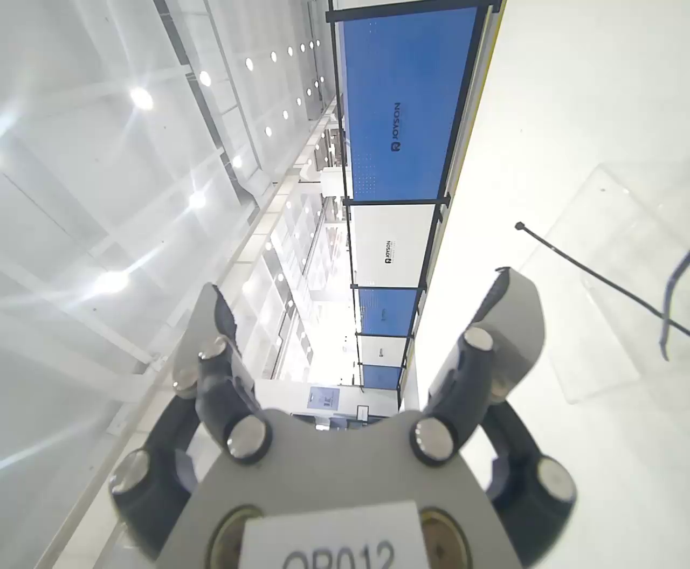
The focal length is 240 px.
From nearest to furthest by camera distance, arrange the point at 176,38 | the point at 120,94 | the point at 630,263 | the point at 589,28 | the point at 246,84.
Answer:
the point at 630,263
the point at 589,28
the point at 120,94
the point at 176,38
the point at 246,84

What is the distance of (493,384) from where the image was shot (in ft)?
0.25

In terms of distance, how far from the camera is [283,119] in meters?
4.90

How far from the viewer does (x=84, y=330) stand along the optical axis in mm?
2490

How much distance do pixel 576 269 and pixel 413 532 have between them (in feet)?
0.70

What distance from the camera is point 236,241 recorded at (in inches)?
164.94

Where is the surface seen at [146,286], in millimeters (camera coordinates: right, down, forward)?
(-2709, 244, 3023)

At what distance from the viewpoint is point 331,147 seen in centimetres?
546.4

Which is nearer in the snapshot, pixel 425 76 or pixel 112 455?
pixel 425 76

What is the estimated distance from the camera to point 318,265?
210.70 inches

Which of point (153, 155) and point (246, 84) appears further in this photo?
point (246, 84)

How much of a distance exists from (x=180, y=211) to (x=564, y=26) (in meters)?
4.12

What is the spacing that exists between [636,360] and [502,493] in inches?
5.45

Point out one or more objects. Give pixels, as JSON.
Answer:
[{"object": "dark curved strip", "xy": [667, 303]}, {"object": "zip tie", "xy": [599, 277]}]

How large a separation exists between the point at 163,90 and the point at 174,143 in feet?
1.83

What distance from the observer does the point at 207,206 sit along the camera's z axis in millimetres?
3667

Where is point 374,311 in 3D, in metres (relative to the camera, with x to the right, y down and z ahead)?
(0.151, 0.553, 3.025)

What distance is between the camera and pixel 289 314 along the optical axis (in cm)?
531.6
